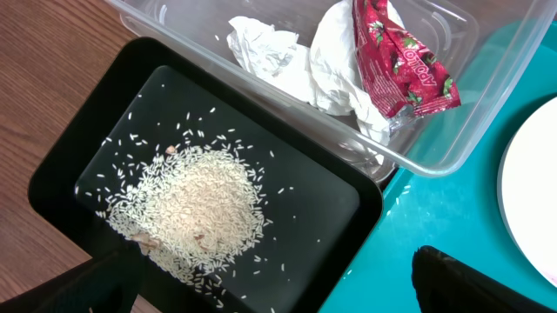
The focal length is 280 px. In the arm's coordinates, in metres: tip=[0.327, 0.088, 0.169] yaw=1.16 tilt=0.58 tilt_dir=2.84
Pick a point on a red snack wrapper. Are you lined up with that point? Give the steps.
Red snack wrapper: at (406, 78)
Spot straight below the gripper: (290, 215)
Gap right in the image ≈ 0.088 m
Gap up in the image ≈ 0.107 m
Image right, in the arm's axes = (cos(yaw), sin(yaw)) = (cos(1.16), sin(1.16)) = (0.399, 0.917)
Image up, in the arm's axes = (-sin(yaw), cos(yaw)) = (-0.917, 0.399)
Move = gap right × image right + gap up × image up = 0.088 × (0.399, 0.917) + 0.107 × (-0.917, 0.399) = (-0.063, 0.123) m
New position = tip + move = (0.327, 0.088) + (-0.063, 0.123) = (0.264, 0.211) m
Length of the move = √((-0.063)² + 0.123²) = 0.138 m
Lined up (within 0.02 m)? 0.138 ≥ 0.02, so no
